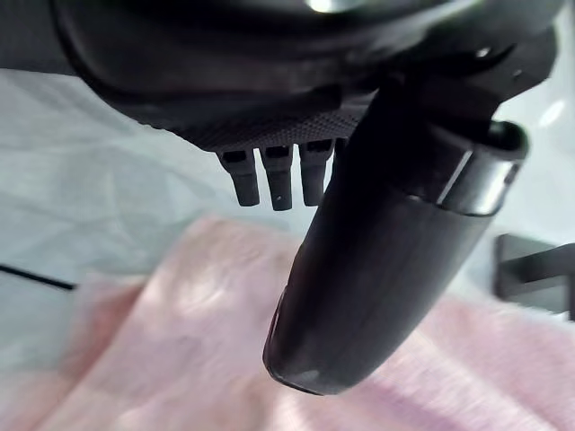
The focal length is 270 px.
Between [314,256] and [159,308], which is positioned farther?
[159,308]

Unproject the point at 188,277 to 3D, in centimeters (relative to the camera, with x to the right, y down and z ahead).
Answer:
(-8.8, 4.0, 21.3)

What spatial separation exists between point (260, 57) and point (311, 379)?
0.240 ft

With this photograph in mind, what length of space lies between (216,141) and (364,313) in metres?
0.057

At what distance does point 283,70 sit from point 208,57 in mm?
12

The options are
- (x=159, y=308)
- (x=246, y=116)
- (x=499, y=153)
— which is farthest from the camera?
(x=159, y=308)

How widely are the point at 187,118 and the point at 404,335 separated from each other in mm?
69

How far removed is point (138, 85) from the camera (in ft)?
0.168

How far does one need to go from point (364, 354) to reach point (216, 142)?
66 mm

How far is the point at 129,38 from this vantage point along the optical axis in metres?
0.043

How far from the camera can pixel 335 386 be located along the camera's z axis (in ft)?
0.237

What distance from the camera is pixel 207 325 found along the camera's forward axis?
197 mm

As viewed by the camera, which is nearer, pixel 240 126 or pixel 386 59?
pixel 386 59

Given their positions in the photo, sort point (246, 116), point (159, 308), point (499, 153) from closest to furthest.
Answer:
point (499, 153) < point (246, 116) < point (159, 308)

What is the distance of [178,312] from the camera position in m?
0.201

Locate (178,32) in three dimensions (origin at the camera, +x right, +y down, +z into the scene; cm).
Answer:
(-1.9, -3.0, 4.2)

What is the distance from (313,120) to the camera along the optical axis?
6.3 centimetres

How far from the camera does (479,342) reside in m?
0.221

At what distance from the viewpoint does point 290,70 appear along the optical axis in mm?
47

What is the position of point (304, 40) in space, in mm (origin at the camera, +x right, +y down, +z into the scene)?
(1, -29, 42)

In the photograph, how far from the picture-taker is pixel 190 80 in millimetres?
49

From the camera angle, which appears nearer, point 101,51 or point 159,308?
point 101,51

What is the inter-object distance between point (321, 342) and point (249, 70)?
0.191 ft
